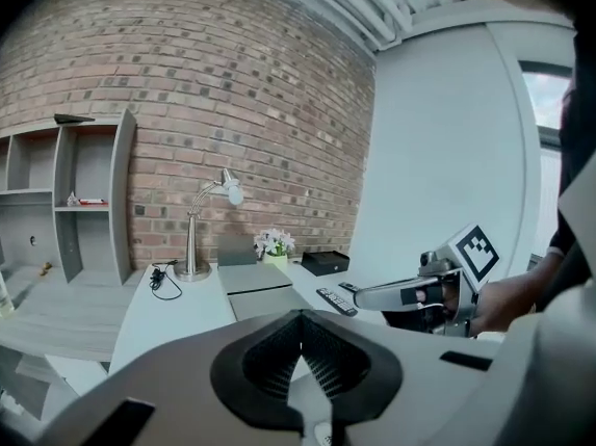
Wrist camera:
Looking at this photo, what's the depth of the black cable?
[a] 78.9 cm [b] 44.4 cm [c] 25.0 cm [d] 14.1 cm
[b] 44.4 cm
